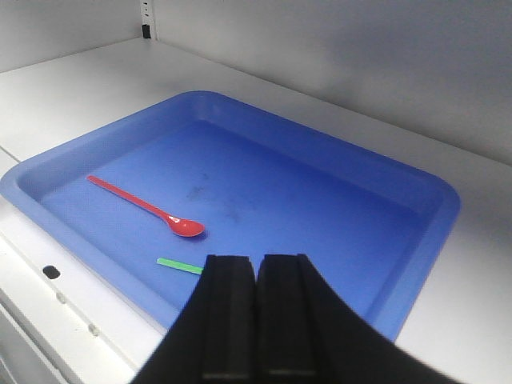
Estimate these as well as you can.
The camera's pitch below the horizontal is 38°.
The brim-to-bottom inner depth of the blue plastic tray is 3cm.
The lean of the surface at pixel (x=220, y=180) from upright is 89°.
